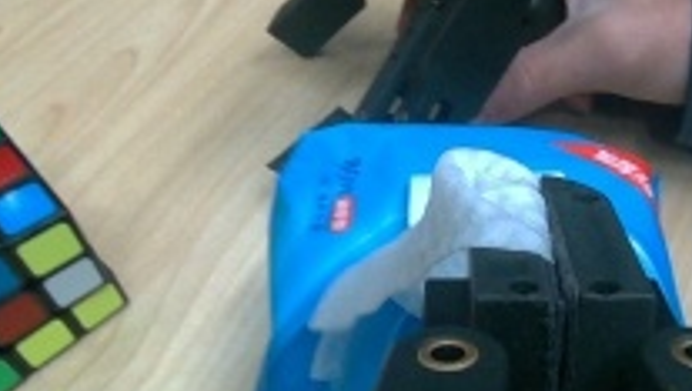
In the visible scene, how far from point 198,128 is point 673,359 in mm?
265

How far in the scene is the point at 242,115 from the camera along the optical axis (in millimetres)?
316

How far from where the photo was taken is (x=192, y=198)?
0.29 m

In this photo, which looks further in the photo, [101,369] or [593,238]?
[101,369]

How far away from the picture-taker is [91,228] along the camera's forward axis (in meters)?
0.28

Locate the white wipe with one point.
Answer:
[476,205]

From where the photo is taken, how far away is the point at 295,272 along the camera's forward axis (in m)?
0.18

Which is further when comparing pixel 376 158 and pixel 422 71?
pixel 422 71

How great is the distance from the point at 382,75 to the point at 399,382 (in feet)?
0.61

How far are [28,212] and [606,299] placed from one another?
183mm

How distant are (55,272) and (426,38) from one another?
0.433ft

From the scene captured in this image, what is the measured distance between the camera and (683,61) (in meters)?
0.23

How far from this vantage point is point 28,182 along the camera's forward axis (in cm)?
22.4

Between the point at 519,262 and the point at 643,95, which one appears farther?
the point at 643,95

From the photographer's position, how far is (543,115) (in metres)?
0.30

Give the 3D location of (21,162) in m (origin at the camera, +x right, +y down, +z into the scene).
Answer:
(-0.093, -0.010, 0.229)

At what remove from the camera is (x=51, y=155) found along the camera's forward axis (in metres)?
0.31

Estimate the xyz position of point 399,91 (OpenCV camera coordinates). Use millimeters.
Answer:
(18, -34, 241)
